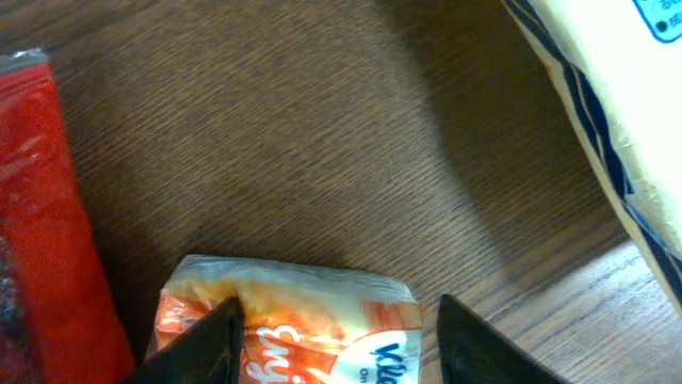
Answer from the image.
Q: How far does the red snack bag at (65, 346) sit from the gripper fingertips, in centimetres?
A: 8.0 centimeters
